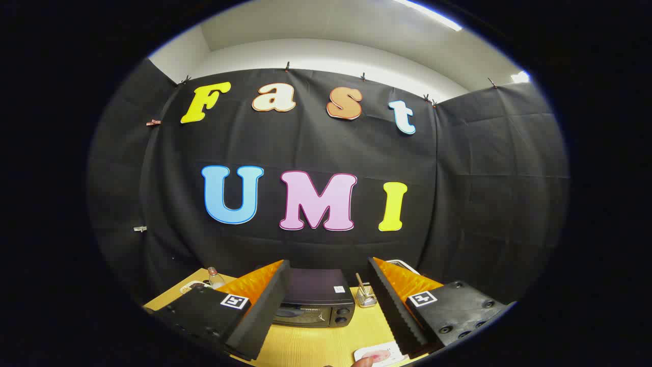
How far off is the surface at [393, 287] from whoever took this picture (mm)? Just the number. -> 87
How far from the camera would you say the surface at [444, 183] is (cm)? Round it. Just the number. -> 85
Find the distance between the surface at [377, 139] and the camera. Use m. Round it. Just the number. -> 0.82
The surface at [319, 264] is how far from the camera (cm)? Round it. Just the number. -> 78
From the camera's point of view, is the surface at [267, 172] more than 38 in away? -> Nope.
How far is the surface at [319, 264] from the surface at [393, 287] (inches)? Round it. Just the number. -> 31
